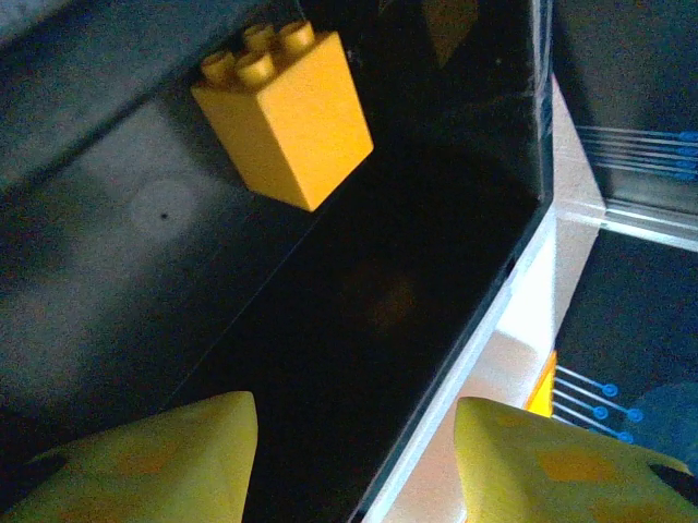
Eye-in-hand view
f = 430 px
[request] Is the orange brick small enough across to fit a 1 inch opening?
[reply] No
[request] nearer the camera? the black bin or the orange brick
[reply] The orange brick
